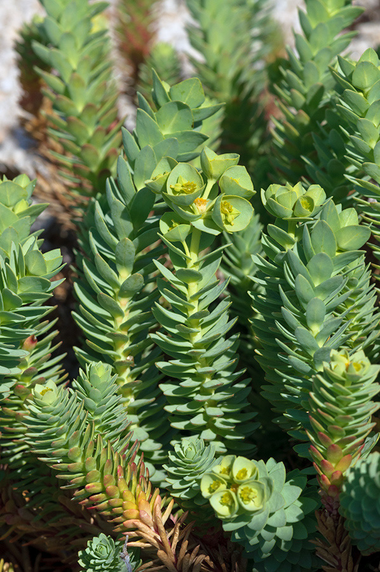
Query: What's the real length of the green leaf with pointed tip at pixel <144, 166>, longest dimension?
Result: around 2.3 cm
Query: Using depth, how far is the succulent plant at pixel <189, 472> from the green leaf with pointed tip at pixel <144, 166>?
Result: around 15.1 cm
